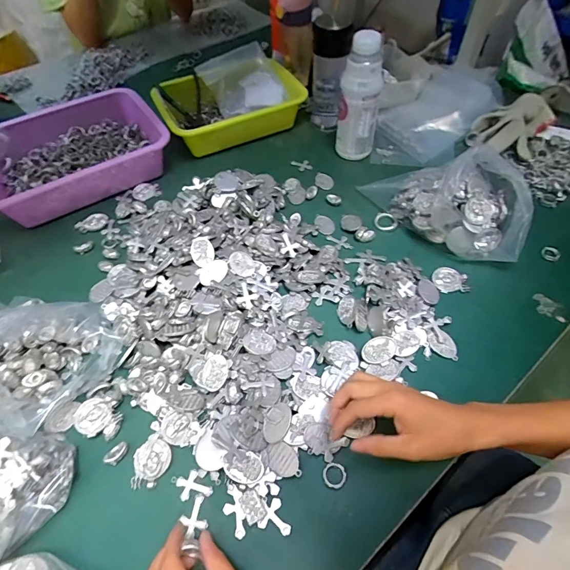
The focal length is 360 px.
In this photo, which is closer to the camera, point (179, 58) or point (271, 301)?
point (271, 301)

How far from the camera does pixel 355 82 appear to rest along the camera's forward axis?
1.883 feet

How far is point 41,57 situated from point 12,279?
1367mm

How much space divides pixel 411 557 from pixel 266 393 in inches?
9.90

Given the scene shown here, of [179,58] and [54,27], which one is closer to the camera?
[179,58]

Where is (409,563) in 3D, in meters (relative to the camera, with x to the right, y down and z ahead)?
(0.142, 0.317, 0.413)

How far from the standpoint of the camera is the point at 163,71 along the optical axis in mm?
900

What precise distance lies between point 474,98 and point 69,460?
0.871 metres

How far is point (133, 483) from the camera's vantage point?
37.4 centimetres

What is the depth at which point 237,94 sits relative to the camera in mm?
745

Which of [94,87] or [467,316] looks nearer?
[467,316]

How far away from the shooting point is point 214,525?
0.354 metres

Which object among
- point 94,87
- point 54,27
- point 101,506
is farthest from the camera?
point 54,27

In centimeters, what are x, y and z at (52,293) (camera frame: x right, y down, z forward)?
(-33.6, 1.2, 52.4)

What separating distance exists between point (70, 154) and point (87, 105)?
120mm

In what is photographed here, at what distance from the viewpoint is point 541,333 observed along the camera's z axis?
456 mm

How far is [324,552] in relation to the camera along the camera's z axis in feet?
1.127

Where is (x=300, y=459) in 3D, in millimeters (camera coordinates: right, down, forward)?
(16, 183, 380)

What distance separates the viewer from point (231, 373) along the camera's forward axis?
42.3cm

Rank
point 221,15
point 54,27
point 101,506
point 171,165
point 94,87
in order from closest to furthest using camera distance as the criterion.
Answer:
point 101,506, point 171,165, point 94,87, point 221,15, point 54,27

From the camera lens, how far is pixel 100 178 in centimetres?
61.0

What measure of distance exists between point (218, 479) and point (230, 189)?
1.396 feet

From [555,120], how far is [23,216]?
0.960 meters
